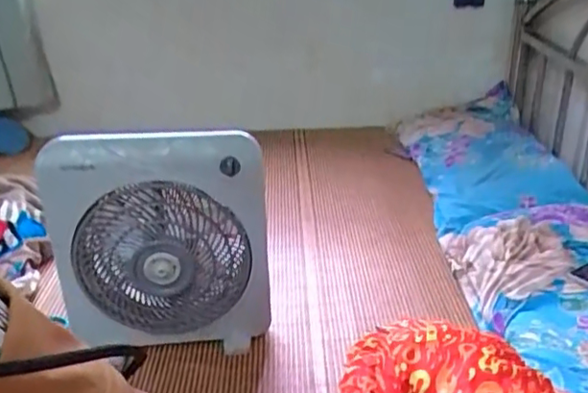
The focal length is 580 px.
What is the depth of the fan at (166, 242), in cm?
91.2
